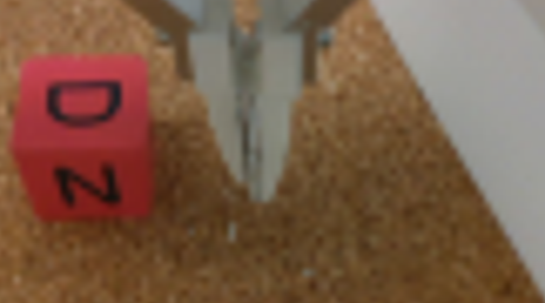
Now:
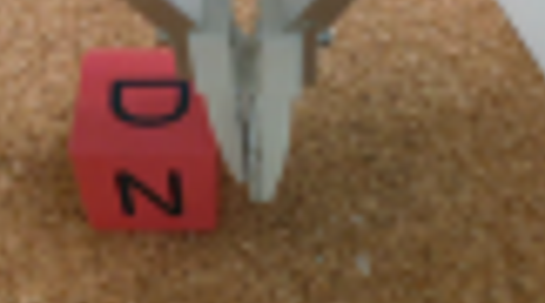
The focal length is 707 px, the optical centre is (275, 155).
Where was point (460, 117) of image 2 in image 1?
[327, 100]
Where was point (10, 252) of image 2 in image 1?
out of view
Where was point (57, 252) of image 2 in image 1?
out of view
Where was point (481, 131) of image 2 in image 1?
[345, 111]
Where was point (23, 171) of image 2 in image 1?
out of view
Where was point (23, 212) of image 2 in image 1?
out of view
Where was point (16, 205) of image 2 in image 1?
out of view
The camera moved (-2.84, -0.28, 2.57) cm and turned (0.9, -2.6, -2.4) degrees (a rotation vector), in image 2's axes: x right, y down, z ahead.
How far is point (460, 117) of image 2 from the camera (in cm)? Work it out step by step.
Match in image 1: (327, 100)
Lens distortion: small
Corrected for the turn = (327, 100) rotated by (-0.9, 2.6, 2.4) degrees = (361, 114)
Disparity in x = 361 - 460 = -99 px
Pixels from centre = 361 - 275 = 86 px
Depth = (focal length · move right - pixels from centre · move ahead) / disparity = (707 · (-2.84) - 86 · 2.57) / (-99) = (-2007.88 - 221.02) / (-99) = -2228.9 / (-99) = 22.5 cm
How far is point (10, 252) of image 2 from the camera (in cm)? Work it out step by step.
Match in image 1: out of view, so can't triangulate
Estimated depth ≈ 19.0 cm
